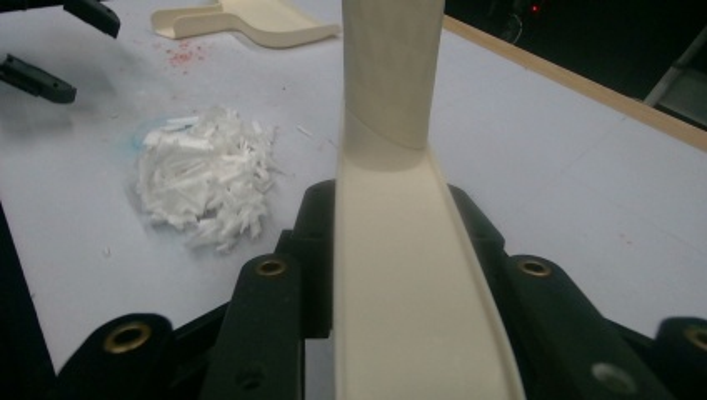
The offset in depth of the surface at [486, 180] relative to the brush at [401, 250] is 20.0 centimetres.
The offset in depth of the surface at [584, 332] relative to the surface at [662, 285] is -17.1 centimetres.
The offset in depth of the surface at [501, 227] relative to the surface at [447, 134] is -7.0 centimetres.
